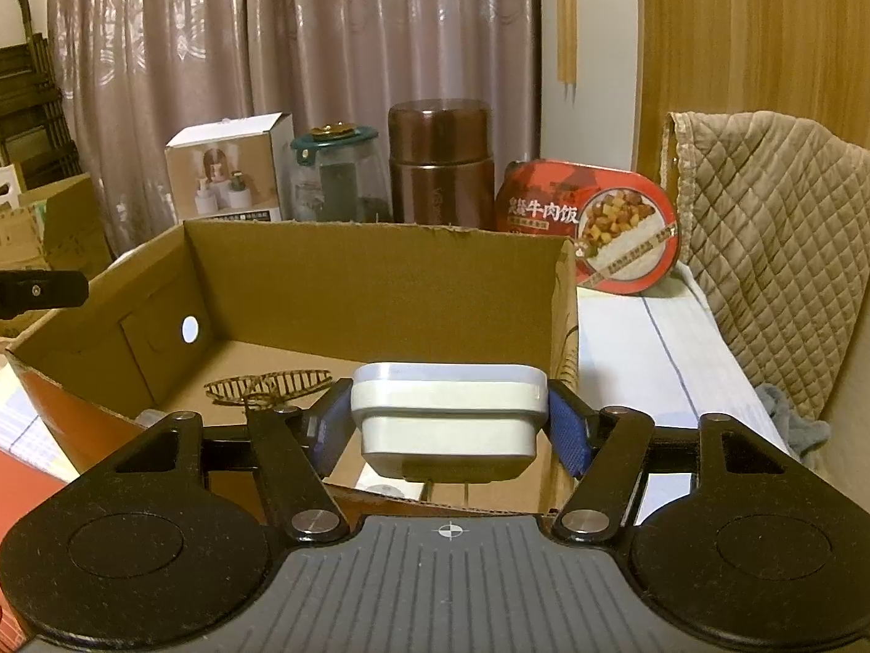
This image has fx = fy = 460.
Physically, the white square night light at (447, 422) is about 5.0 cm in length.
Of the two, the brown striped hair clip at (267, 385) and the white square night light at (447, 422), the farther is the brown striped hair clip.
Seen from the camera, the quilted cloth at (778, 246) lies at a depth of 51.6 cm.
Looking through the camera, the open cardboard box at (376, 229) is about 32.3 cm away.
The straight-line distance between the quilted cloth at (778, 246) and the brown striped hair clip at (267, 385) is 63.8 cm.
